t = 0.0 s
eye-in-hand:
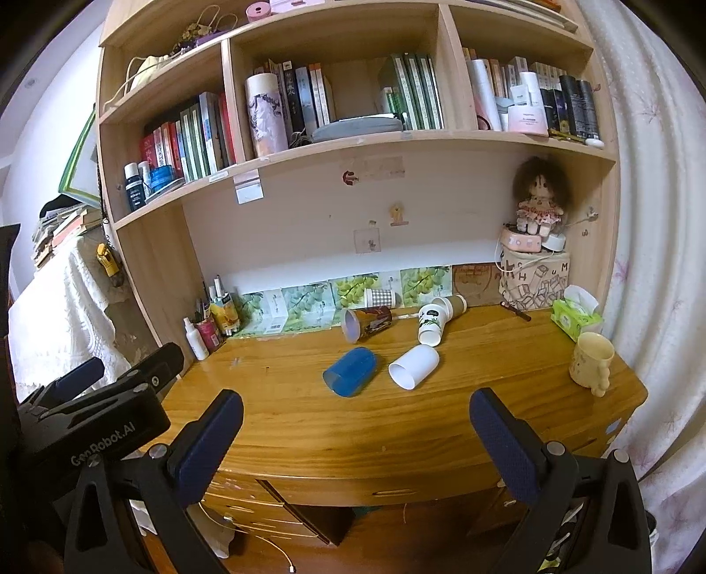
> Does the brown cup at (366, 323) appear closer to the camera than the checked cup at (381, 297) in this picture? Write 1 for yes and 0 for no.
1
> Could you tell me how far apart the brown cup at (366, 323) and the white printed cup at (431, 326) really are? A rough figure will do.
about 16 centimeters
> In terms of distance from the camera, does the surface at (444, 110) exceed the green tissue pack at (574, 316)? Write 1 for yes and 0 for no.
0
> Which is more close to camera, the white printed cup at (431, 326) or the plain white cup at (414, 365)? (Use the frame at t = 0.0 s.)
the plain white cup
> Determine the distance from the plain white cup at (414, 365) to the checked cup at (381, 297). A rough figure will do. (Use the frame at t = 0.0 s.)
about 36 centimeters
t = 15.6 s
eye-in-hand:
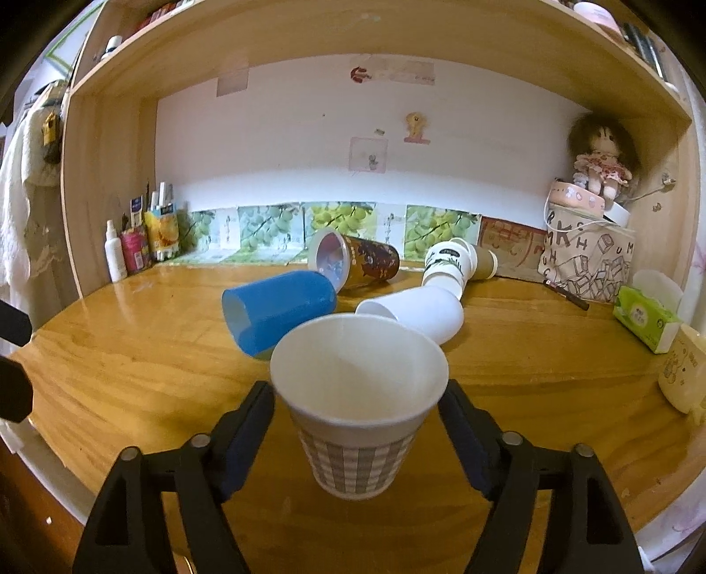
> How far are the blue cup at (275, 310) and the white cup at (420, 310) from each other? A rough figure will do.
about 12 centimeters
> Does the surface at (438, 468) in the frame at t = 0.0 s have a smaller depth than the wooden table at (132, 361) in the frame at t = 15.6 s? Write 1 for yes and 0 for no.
0
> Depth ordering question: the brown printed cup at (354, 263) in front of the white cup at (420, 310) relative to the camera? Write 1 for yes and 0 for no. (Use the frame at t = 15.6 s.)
0
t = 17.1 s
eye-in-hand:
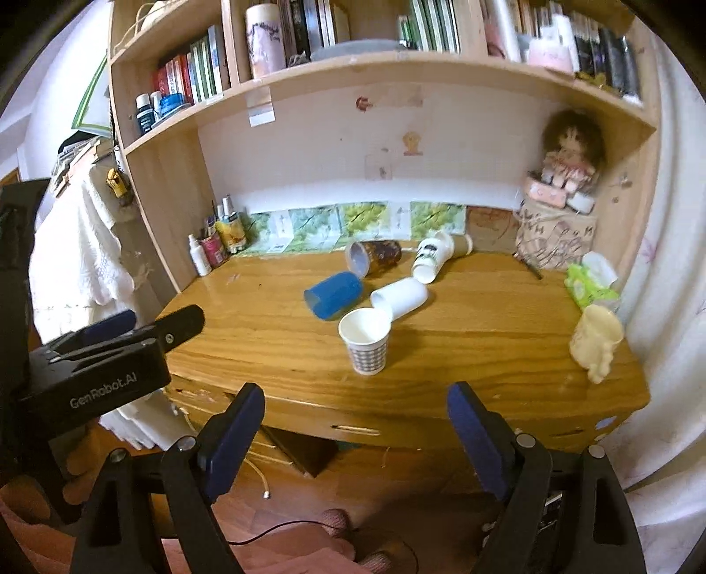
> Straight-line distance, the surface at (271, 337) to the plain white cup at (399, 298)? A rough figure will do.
about 25 centimeters
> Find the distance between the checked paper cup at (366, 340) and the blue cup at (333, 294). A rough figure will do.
about 14 centimeters
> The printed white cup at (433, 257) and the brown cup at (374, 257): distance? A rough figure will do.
about 13 centimeters
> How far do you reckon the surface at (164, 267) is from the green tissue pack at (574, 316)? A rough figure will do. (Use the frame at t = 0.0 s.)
about 107 centimeters
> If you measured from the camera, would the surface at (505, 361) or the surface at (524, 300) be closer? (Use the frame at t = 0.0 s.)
the surface at (505, 361)
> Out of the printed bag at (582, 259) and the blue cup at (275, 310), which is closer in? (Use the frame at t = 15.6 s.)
the blue cup
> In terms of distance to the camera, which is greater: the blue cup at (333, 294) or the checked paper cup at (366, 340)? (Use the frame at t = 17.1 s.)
the blue cup
